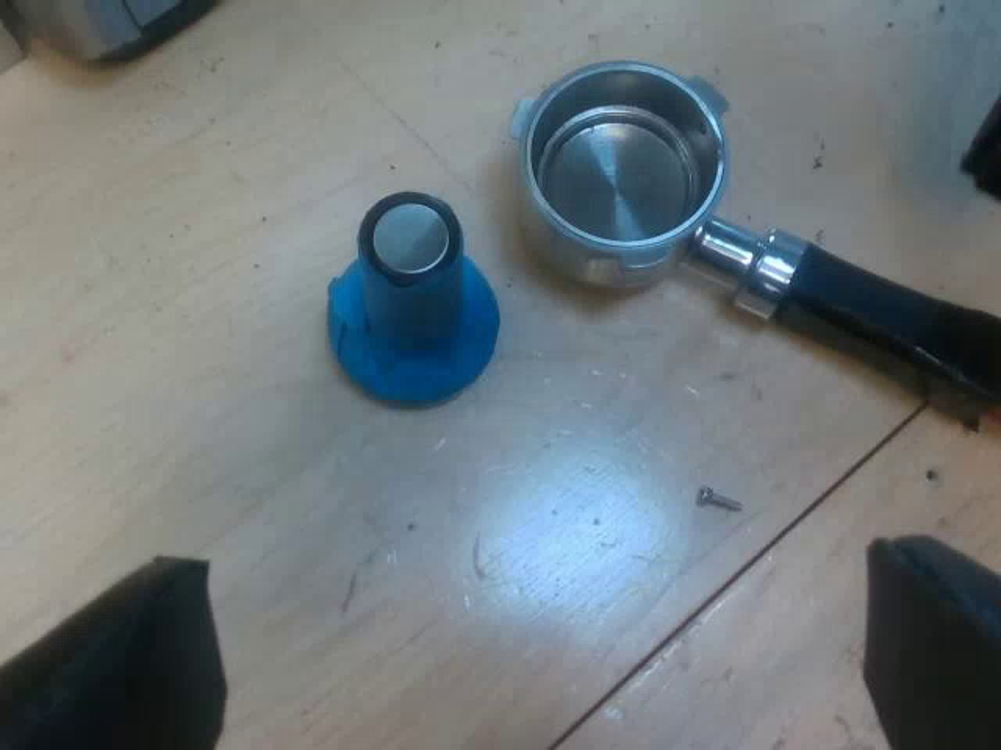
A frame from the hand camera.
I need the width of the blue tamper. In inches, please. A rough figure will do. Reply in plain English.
roughly 2 in
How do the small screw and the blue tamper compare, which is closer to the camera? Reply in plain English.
The nearer one is the blue tamper.
